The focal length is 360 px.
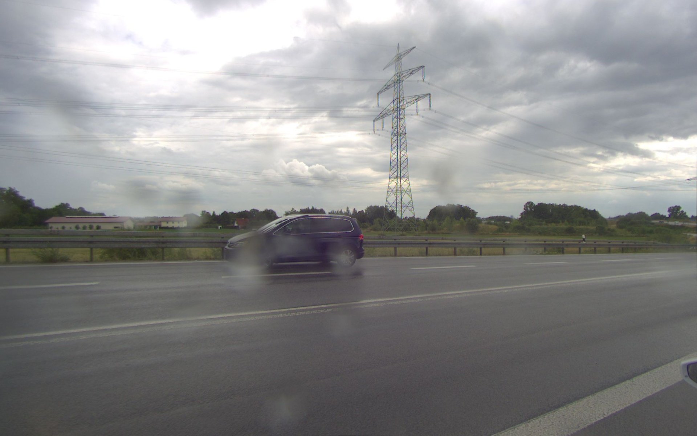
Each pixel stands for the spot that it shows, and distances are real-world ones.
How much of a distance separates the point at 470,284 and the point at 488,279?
4.17 feet

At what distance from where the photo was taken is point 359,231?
11.8m

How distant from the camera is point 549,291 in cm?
780

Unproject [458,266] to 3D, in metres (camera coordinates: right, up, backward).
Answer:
(3.58, -1.47, -11.96)

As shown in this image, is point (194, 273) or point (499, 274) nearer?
point (194, 273)

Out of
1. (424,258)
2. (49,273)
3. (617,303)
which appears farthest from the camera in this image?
(424,258)

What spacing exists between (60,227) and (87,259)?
1.20 metres

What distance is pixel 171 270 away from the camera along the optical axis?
9223 millimetres

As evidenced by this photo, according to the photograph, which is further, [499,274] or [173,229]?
[173,229]

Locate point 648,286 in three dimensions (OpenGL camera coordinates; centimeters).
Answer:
(731, -155, -881)

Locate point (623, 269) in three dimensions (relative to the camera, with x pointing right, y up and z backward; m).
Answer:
(9.26, -1.61, -12.15)

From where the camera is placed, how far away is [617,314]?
5.94m

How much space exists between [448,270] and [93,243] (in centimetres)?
1100

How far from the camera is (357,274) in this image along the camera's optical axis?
940 centimetres

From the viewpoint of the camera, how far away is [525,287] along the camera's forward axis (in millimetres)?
8239

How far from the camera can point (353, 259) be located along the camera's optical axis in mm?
12632

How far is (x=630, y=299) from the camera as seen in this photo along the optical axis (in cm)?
699

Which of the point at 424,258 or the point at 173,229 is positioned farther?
the point at 424,258

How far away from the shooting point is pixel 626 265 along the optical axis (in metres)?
13.5

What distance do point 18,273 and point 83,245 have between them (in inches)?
127

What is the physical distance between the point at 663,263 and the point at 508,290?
1127 cm

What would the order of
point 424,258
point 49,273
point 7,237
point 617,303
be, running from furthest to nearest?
point 424,258
point 7,237
point 49,273
point 617,303

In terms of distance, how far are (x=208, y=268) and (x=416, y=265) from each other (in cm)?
637
